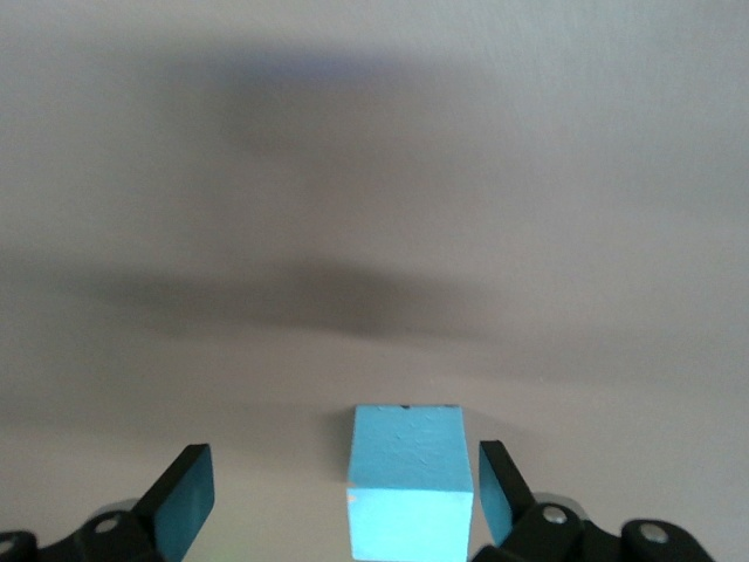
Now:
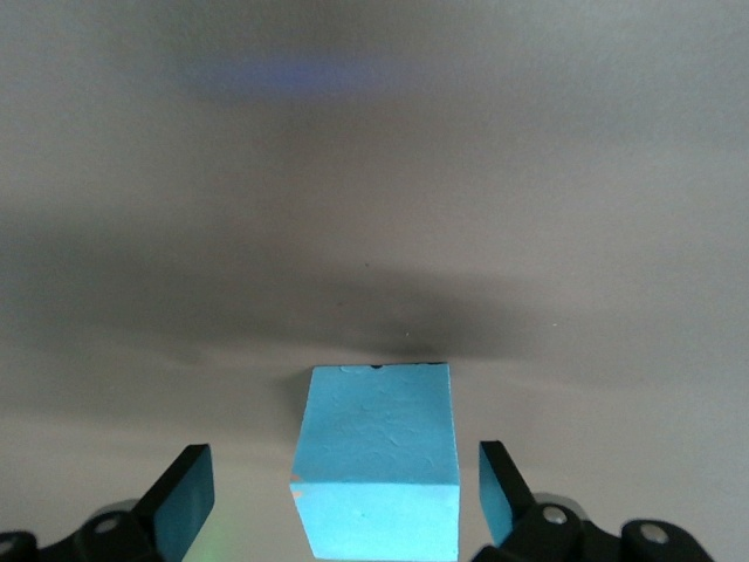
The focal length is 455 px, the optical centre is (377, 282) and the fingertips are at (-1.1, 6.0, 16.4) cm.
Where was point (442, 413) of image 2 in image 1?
[458, 442]
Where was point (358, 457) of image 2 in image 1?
[397, 471]
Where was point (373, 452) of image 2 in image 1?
[408, 468]
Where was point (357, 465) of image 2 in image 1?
[397, 477]
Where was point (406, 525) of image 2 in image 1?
[430, 527]
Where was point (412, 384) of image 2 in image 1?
[434, 420]
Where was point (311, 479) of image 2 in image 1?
[364, 486]
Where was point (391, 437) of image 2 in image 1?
[421, 458]
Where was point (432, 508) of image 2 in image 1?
[452, 512]
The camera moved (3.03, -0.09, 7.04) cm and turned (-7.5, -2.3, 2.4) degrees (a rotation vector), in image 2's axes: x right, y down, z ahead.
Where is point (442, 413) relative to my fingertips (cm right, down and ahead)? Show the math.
Same point in image 1: (458, 442)
Lens distortion: small
Without the rotation = (458, 442) rotated by (7.5, 2.3, -2.4) degrees = (479, 375)
Disparity in y = 375 − 413 = -38 px
Pixels from centre = 375 − 282 = 93 px
Depth = (focal length × move down − pixels from centre × move ahead) / disparity = (455 × (-0.09) − 93 × 7.04) / (-38) = (-40.95 − 654.72) / (-38) = -695.67 / (-38) = 18.3 cm
Right of the camera = (x − centre x) × depth / focal length = (442 − 377) × 18.3 / 455 = 2.6 cm
Down from the camera = (y − centre y) × depth / focal length = (413 − 282) × 18.3 / 455 = 5.3 cm
Offset = (right, down, depth) − fingertips = (2.6, 5.3, 18.3) − (-1.1, 6.0, 16.4) = (3.7, -0.7, 1.9) cm
Is that point where the fingertips would close? no
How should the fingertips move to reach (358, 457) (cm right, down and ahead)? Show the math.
Same point in image 1: (397, 471)
Lens distortion: small
Without the rotation = (397, 471) rotated by (7.5, 2.3, -2.4) degrees = (420, 404)
Disparity in x = 420 − 358 = 62 px
Pixels from centre = 420 − 377 = 43 px
Depth = (focal length × move right − pixels from centre × move ahead) / disparity = (455 × 3.03 − 43 × 7.04) / 62 = (1378.65 − 302.72) / 62 = 1075.93 / 62 = 17.4 cm
Right of the camera = (x − centre x) × depth / focal length = (358 − 377) × 17.4 / 455 = -0.7 cm
Down from the camera = (y − centre y) × depth / focal length = (457 − 282) × 17.4 / 455 = 6.7 cm
Offset = (right, down, depth) − fingertips = (-0.7, 6.7, 17.4) − (-1.1, 6.0, 16.4) = (0.4, 0.7, 1.0) cm
Is that point where the fingertips would close? maybe
